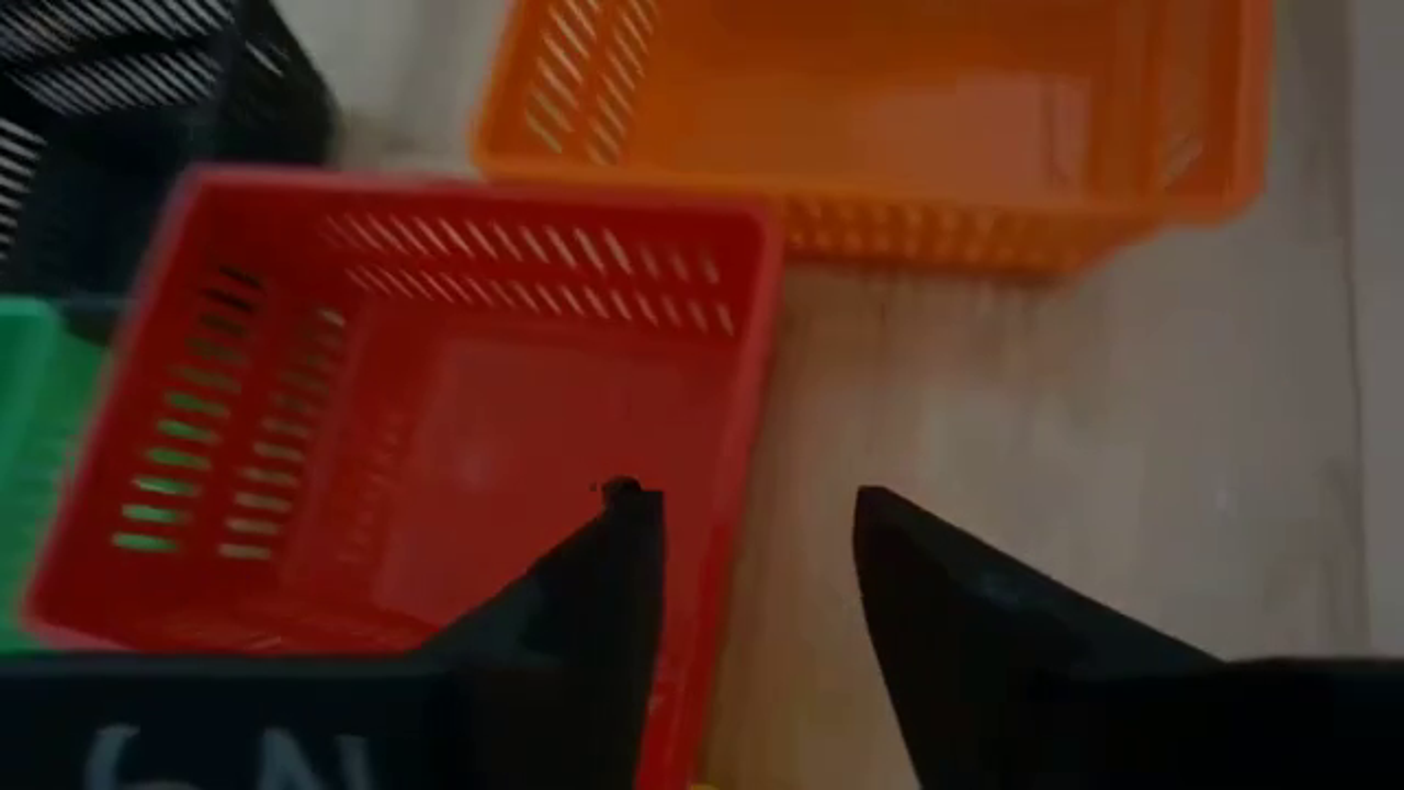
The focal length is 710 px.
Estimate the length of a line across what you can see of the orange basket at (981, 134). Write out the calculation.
Real span ≈ 16.1 cm
Opposite edges: (477, 137), (1264, 137)
Span in pixels = 1264 - 477 = 787 px
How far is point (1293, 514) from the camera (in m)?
0.162
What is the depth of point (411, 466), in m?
0.207
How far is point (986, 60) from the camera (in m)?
0.205
